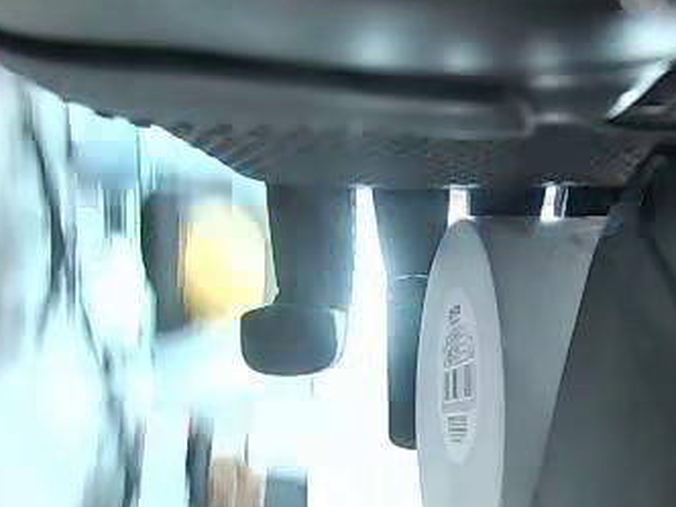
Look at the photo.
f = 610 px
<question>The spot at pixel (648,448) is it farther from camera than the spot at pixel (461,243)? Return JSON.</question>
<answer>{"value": false}</answer>
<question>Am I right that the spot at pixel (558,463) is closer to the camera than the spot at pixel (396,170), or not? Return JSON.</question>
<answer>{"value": true}</answer>
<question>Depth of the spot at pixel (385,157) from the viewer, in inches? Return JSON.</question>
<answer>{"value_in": 3.4}</answer>
